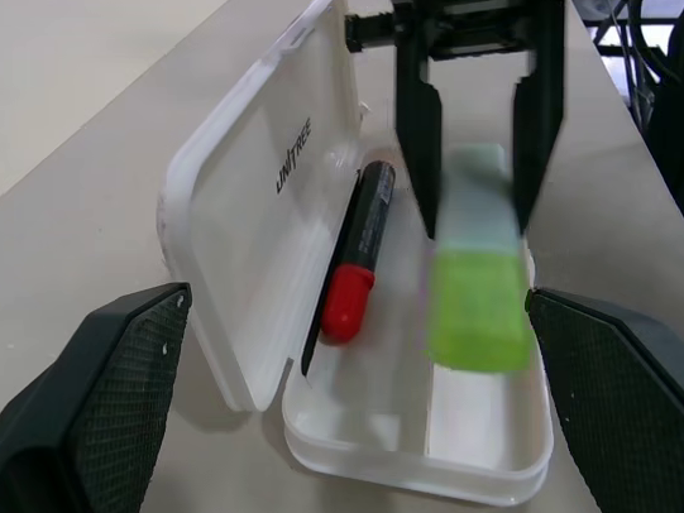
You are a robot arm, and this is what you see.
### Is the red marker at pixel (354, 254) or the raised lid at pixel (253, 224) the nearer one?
The raised lid

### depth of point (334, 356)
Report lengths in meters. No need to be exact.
0.19 meters

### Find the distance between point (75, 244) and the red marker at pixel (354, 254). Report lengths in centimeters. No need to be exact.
15 centimeters

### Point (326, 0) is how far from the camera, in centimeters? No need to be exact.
21 centimeters

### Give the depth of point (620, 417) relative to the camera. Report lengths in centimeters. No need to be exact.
7 centimeters

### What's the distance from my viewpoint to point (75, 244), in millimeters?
252 millimeters

